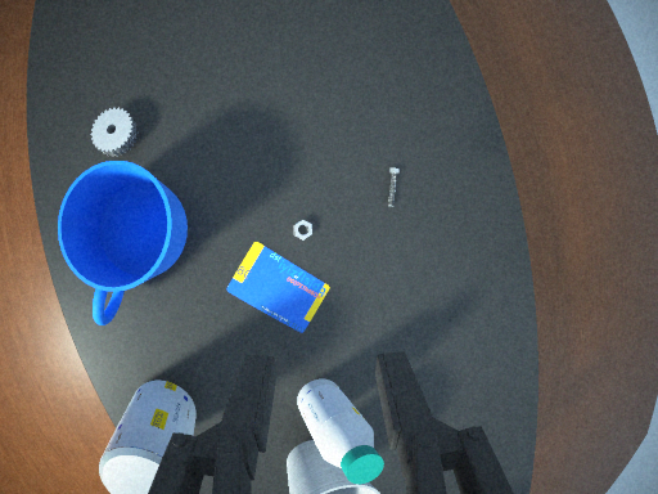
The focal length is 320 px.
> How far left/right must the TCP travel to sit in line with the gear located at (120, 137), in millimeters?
left: 181mm
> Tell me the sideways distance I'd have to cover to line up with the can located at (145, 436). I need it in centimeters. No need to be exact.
left: 12cm
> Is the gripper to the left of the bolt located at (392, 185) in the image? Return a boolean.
true
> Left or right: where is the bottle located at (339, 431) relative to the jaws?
right
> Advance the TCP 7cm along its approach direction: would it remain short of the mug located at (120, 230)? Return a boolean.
true
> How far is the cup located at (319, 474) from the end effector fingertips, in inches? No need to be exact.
approx. 8in
